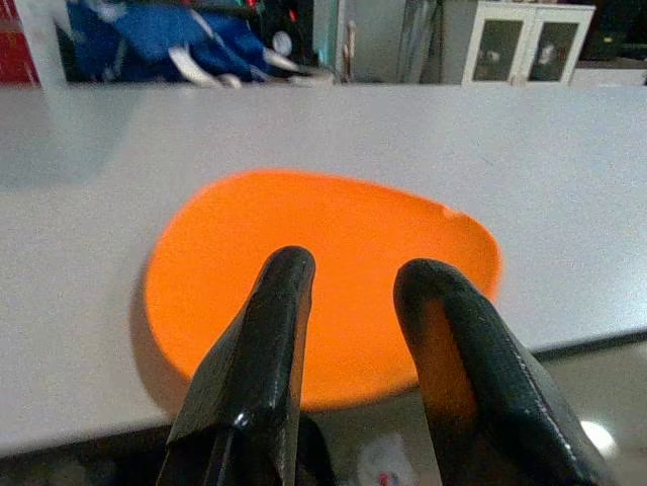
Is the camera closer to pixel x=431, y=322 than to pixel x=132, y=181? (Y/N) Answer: Y
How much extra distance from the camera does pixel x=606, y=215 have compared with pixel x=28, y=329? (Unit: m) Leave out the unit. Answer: 0.139
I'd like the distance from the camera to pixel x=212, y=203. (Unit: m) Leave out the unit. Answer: 0.310
